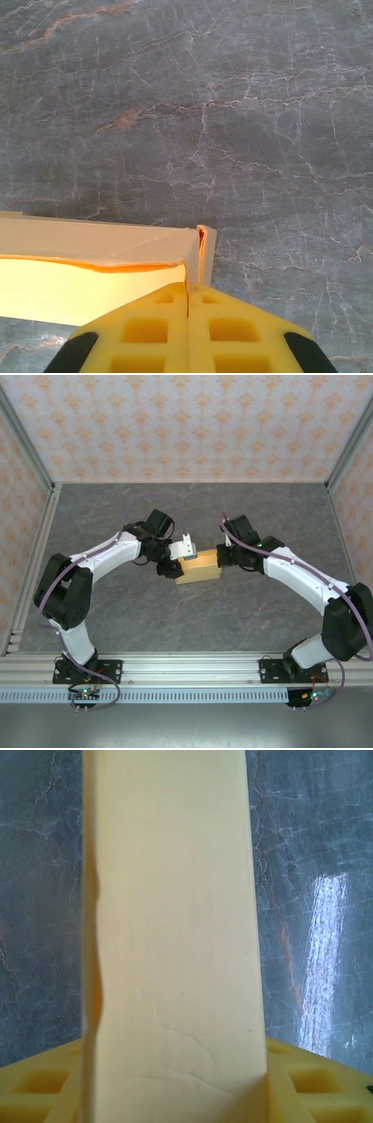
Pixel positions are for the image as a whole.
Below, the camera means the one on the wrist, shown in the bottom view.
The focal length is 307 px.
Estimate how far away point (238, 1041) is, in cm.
6.4
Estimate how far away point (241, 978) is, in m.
0.068
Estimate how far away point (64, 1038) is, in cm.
16.9
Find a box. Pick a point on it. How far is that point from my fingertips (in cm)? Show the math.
Where the fingertips would meet: pixel (175, 1050), depth ≈ 9.4 cm
Box: pixel (171, 921), depth ≈ 6.7 cm
Ahead = object depth - fingertip depth = 6.7 - 9.4 = -2.7 cm
Right of the fingertips ≈ -0.1 cm
Down from the fingertips ≈ -3.8 cm
Total distance = √(ahead² + right² + down²) = √((-2.7)² + (-0.1)² + (-3.8)²) = 4.7 cm
